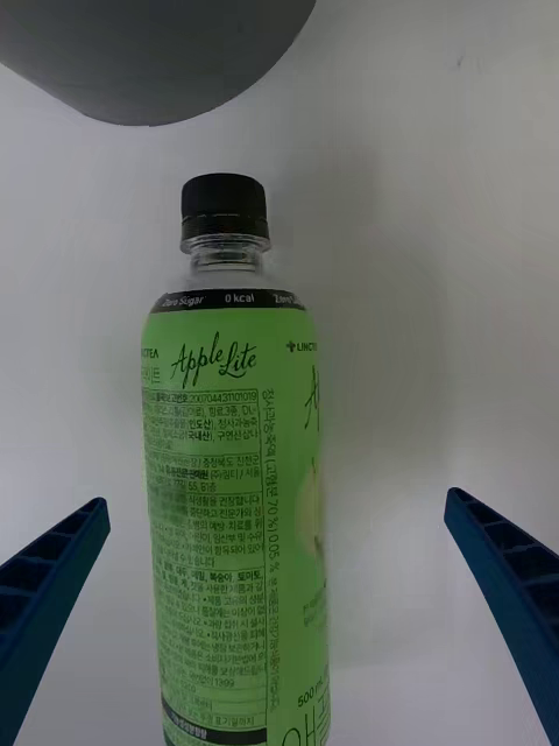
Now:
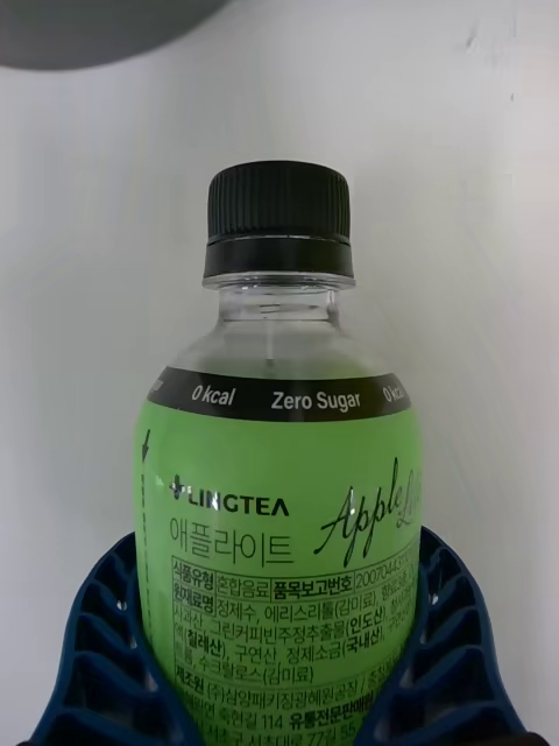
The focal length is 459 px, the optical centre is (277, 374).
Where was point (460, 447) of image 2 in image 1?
[471, 374]
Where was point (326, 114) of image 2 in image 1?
[354, 132]
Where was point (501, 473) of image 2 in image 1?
[507, 395]
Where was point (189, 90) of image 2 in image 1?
[256, 128]
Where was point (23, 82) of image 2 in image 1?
[150, 138]
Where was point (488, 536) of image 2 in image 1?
[499, 446]
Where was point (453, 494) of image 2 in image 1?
[467, 412]
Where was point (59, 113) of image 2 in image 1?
[173, 155]
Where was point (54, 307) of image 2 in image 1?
[171, 285]
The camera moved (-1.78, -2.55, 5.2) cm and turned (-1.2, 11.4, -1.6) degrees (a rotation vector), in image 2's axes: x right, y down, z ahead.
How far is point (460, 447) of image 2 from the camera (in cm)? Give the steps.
In image 1: (471, 374)
Lens distortion: small
Corrected for the turn = (471, 374) rotated by (1.2, -11.4, 1.6) degrees = (371, 369)
Parallax in x = 371 − 460 = -89 px
Pixels from centre = 371 − 277 = 94 px
Depth = (focal length × move right − pixels from centre × move ahead) ÷ parallax = (459 × (-1.78) − 94 × 5.2) ÷ (-89) = (-817.02 − 488.8) ÷ (-89) = -1305.82 ÷ (-89) = 14.7 cm
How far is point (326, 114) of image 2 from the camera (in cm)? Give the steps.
In image 1: (354, 132)
Lens distortion: small
Corrected for the turn = (354, 132) rotated by (1.2, -11.4, 1.6) degrees = (269, 124)
Parallax in x = 269 − 326 = -57 px
Pixels from centre = 269 − 277 = -8 px
Depth = (focal length × move right − pixels from centre × move ahead) ÷ parallax = (459 × (-1.78) − (-8) × 5.2) ÷ (-57) = (-817.02 − (-41.6)) ÷ (-57) = -775.42 ÷ (-57) = 13.6 cm
